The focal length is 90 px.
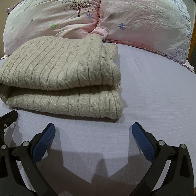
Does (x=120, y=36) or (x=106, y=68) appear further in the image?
(x=120, y=36)

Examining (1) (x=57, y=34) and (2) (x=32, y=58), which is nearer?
(2) (x=32, y=58)

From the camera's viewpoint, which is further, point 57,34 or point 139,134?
point 57,34

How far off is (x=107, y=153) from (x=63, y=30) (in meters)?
0.344

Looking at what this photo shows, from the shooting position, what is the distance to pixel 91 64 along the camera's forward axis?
8.8cm

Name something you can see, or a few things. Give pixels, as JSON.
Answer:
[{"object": "pillows", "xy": [66, 19]}]

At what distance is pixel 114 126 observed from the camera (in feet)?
0.376

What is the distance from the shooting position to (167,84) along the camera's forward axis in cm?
17.1

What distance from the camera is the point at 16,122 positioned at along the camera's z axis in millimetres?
105

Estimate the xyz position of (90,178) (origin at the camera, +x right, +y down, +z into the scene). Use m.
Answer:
(-0.007, 0.091, 0.074)

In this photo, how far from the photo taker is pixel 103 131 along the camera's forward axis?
110 mm

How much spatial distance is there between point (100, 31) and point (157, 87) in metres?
0.240

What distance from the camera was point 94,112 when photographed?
0.338 ft

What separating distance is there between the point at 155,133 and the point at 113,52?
0.545 ft

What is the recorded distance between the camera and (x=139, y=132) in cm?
9.0

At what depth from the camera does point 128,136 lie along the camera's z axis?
10.7 cm

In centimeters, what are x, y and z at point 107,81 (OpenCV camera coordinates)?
(1.0, -1.7, 9.8)

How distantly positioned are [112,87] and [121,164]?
0.092 m
